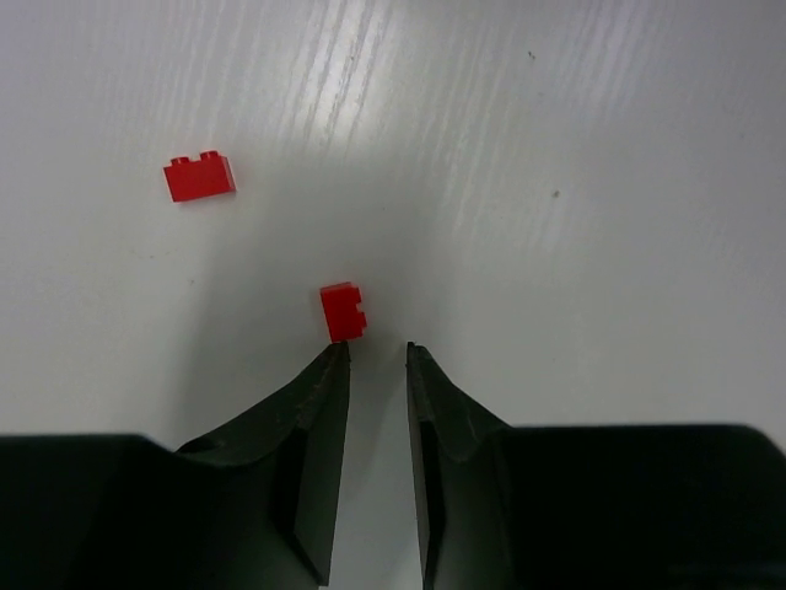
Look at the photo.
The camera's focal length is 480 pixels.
- fingertip distance (the tiny red plastic lego brick at <205, 177>): 7.0cm
